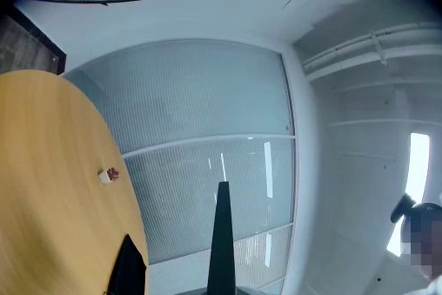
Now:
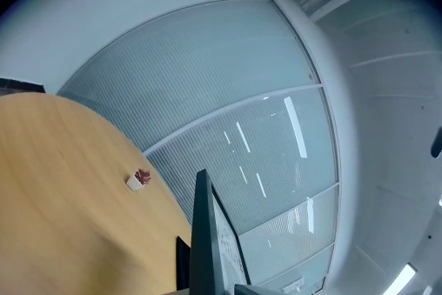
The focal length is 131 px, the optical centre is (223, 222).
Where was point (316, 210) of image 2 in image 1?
[273, 246]
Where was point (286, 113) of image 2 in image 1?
[263, 155]
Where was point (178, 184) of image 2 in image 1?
[148, 191]
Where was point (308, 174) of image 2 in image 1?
[271, 212]
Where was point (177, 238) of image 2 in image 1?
[127, 235]
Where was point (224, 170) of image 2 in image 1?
[194, 190]
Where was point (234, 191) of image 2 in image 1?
[199, 211]
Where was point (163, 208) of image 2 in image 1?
[125, 207]
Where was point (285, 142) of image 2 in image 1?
[257, 180]
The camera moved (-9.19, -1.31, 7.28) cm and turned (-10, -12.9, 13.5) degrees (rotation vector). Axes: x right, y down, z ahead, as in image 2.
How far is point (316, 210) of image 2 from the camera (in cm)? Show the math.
In image 1: (273, 246)
Lens distortion: too large to triangulate
Depth by eye ≈ 144.9 cm
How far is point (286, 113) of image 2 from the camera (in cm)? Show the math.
In image 1: (263, 155)
Lens distortion: too large to triangulate
Depth by eye ≈ 88.3 cm
